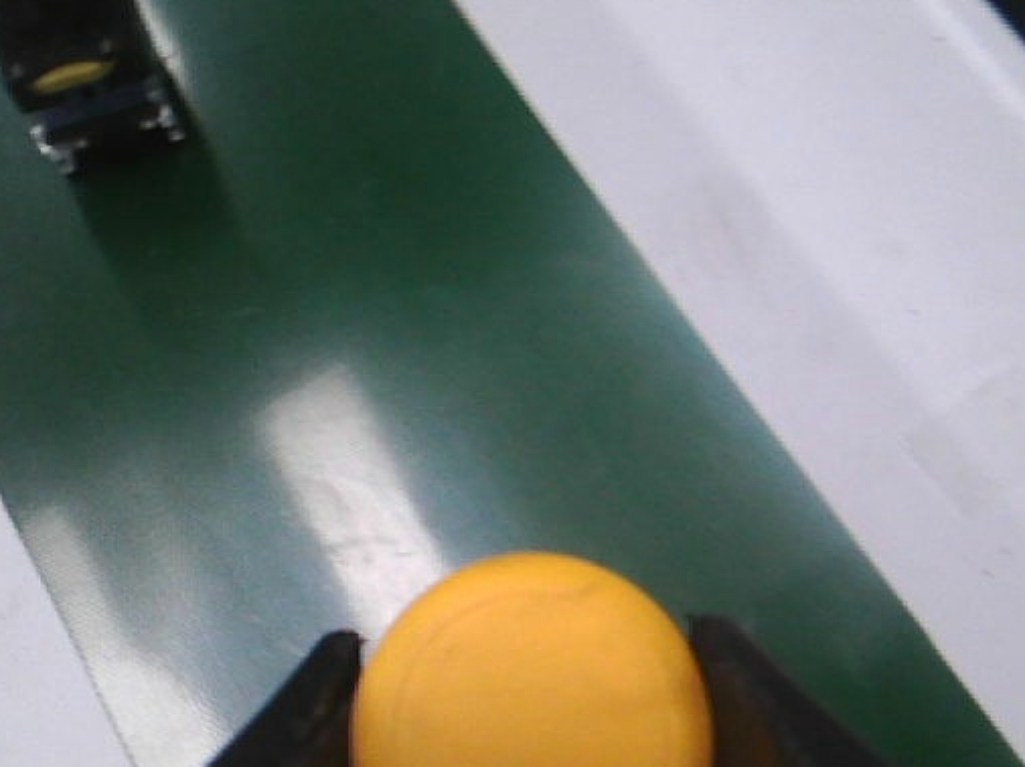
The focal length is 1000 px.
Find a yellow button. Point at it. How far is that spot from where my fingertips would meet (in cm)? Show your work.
Where the fingertips would meet: pixel (544, 705), depth ≈ 11.7 cm
Yellow button: pixel (535, 739), depth ≈ 10.2 cm
Forward = object depth - fingertip depth = 10.2 - 11.7 = -1.5 cm
Right of the fingertips ≈ -0.1 cm
Down from the fingertips ≈ 0.0 cm
Straight-line distance = √(forward² + right² + down²) = √((-1.5)² + (-0.1)² + 0.0²) = 1.5 cm
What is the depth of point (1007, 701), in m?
0.267
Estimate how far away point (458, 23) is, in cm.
25.9
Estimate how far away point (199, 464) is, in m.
0.218
